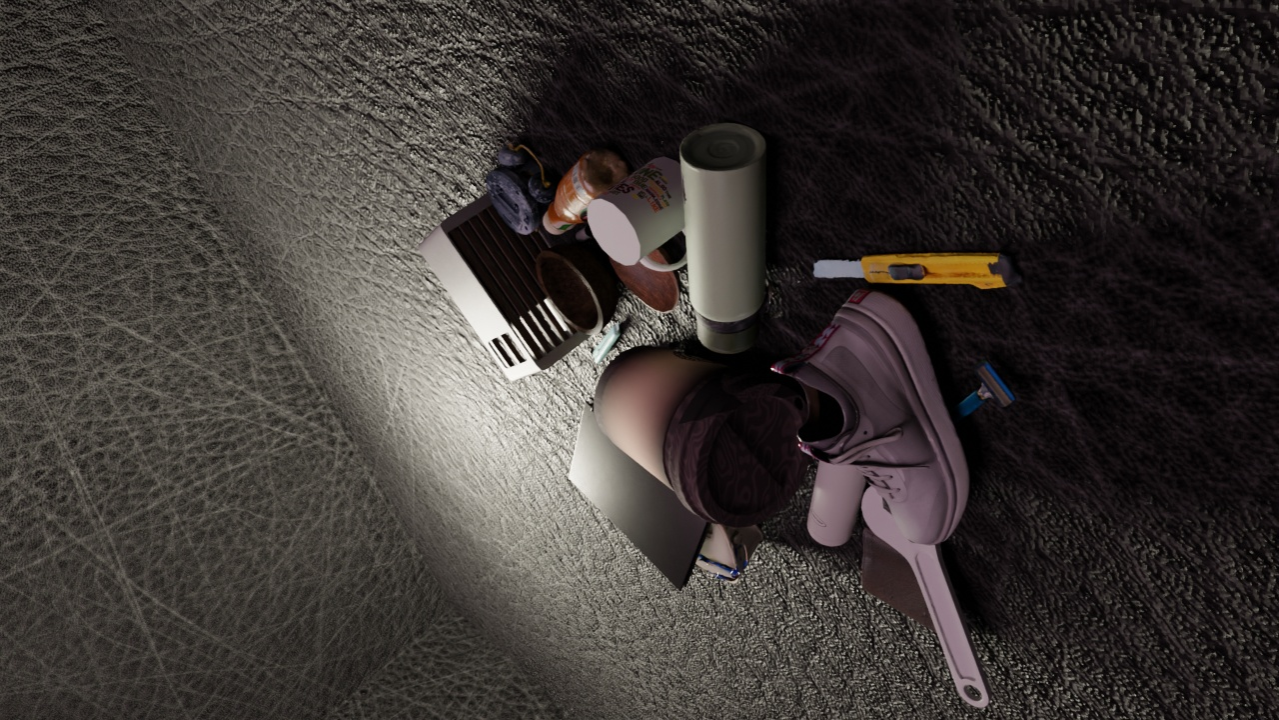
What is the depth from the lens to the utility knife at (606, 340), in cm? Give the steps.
Edges: (617, 322), (595, 363)
Physical size across the line of sight ≈ 6.3 cm
Apparent size = √((617 − 595)² + (363 − 322)²) = 47 px
Focal length ≈ 920 px
Distance from the camera = focal length × physical size / apparent size = 920 × 6.3 / 47 = 123.3 cm
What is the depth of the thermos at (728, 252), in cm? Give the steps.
Edges: (723, 123), (723, 354)
Physical size across the line of sight ≈ 22.0 cm
Apparent size = 354 − 123 = 231 px
Distance from the camera = focal length × physical size / apparent size = 920 × 22.0 / 231 = 87.6 cm
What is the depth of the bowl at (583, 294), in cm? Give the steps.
Edges: (556, 245), (601, 329)
Physical size across the line of sight ≈ 11.8 cm
Apparent size = √((601 − 556)² + (329 − 245)²) = 95 px
Distance from the camera = focal length × physical size / apparent size = 920 × 11.8 / 95 = 114.3 cm
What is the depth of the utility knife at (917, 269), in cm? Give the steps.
Edges: (813, 270), (1017, 271)
Physical size across the line of sight ≈ 17.0 cm
Apparent size = √((1017 − 813)² + (271 − 270)²) = 204 px
Distance from the camera = focal length × physical size / apparent size = 920 × 17.0 / 204 = 76.7 cm
